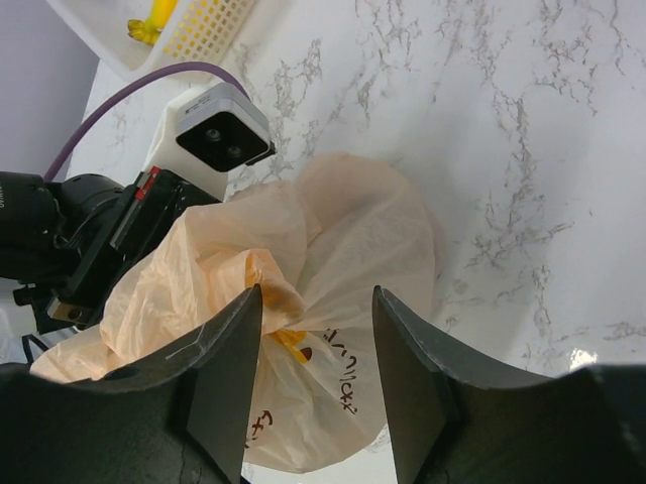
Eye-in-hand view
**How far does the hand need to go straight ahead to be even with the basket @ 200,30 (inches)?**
15in.

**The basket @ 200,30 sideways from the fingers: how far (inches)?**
5in to the left.

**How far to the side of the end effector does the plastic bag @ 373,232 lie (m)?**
0.04m to the right.

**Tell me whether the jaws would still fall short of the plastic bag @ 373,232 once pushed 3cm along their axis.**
Yep.

